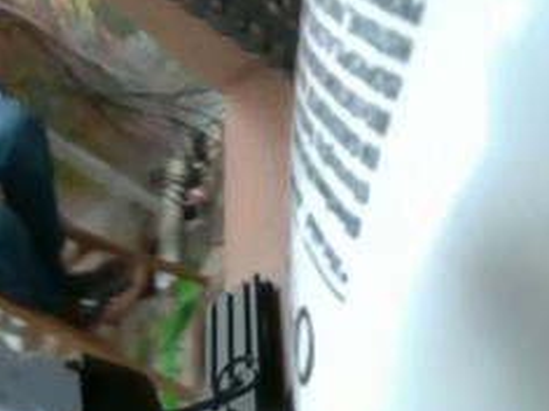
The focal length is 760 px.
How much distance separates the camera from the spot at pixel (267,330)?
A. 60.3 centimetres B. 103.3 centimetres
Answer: A
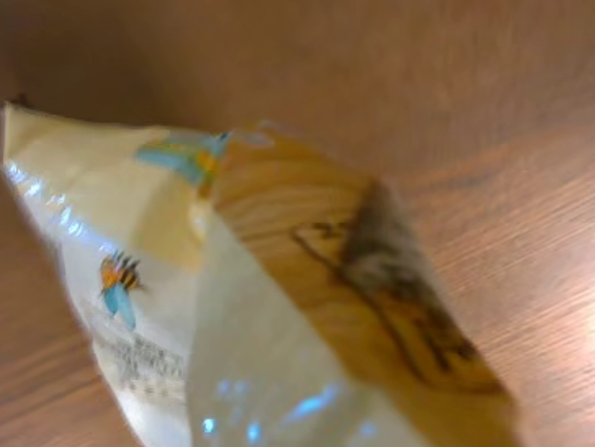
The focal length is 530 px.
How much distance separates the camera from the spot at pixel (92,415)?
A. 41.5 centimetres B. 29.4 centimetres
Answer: B
